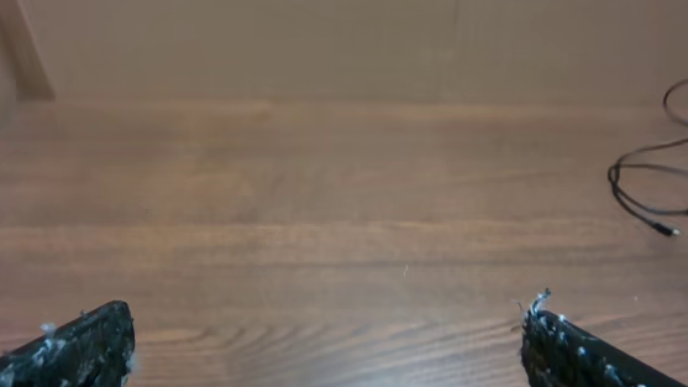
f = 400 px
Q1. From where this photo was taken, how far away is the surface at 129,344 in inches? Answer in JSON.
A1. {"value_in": 4}

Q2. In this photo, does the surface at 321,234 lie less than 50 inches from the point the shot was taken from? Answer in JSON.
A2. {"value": true}

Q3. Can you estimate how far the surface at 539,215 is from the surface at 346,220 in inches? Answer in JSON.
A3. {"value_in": 12}

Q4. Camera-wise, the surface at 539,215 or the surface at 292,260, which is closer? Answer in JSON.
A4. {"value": "surface at 292,260"}

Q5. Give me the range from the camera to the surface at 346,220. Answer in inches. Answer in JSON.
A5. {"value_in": 23}

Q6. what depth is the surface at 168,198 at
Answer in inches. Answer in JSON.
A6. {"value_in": 24}

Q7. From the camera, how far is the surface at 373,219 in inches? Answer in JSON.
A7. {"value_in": 23}

